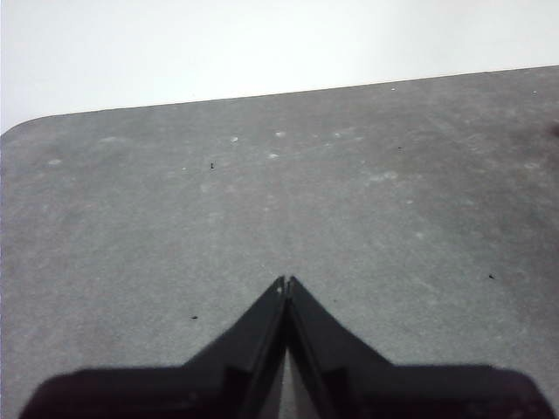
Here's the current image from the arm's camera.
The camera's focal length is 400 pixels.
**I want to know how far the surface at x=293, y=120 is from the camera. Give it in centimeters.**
About 58.8 cm

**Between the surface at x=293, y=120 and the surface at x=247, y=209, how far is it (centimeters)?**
About 24.0 cm

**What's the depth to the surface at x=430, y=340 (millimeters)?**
About 251 mm

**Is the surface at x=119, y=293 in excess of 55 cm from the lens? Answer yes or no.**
No

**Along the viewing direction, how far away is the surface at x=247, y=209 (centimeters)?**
About 39.4 cm

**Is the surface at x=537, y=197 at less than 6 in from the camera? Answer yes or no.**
No

